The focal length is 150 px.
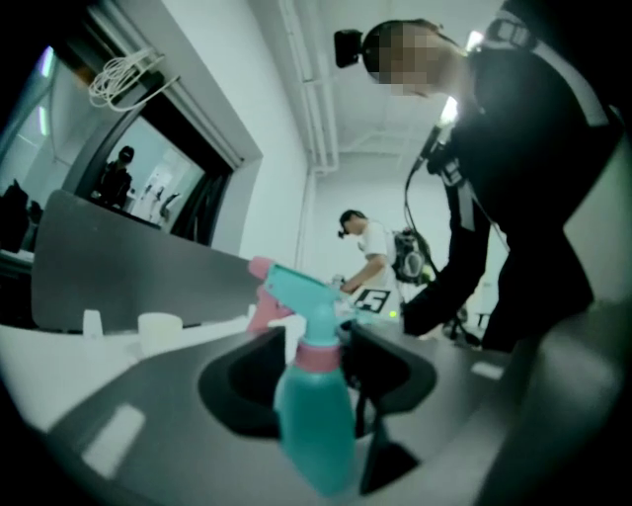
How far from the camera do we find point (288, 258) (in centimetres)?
158.4

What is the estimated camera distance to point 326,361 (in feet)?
0.317

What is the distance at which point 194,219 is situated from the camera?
0.816 m

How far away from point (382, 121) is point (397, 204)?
4.655 ft

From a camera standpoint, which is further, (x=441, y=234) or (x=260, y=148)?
(x=441, y=234)

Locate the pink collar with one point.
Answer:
[318, 358]

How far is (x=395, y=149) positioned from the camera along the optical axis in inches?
84.40

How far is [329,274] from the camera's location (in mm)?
2060

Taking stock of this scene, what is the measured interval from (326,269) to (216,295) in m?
1.725

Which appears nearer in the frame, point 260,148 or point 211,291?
point 211,291

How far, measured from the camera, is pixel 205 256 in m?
0.376

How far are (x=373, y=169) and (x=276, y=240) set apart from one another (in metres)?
2.158

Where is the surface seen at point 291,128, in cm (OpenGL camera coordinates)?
(-28.8, 138.9, -136.1)

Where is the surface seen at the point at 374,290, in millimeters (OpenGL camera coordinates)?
(92, -59, -226)

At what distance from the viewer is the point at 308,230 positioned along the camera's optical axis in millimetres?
2042

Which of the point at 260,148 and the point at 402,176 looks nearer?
the point at 260,148

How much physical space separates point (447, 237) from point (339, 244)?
5.610 ft

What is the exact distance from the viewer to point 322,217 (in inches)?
88.59
